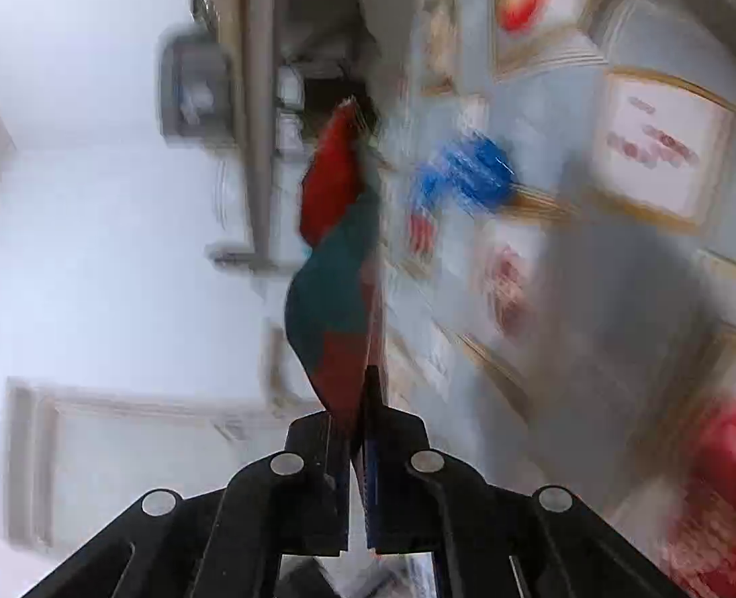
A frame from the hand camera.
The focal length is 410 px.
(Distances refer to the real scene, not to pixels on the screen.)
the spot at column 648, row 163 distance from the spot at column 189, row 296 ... 2.0 m
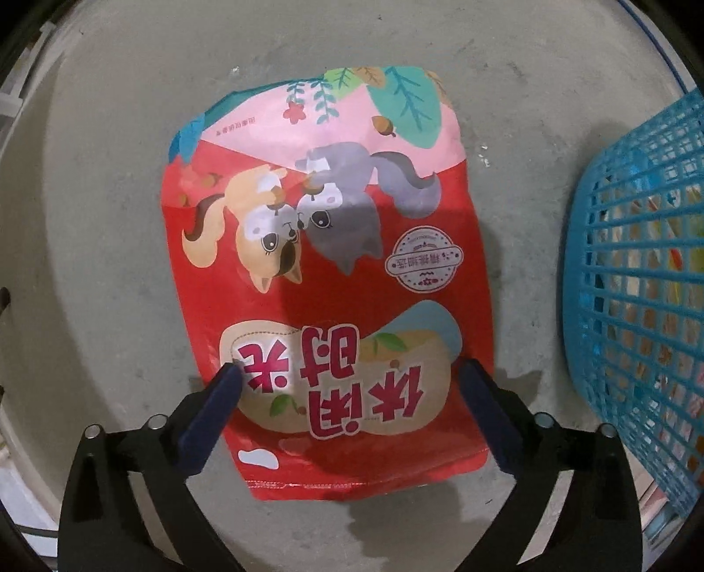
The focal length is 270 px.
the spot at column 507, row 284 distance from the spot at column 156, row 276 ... 0.2 m
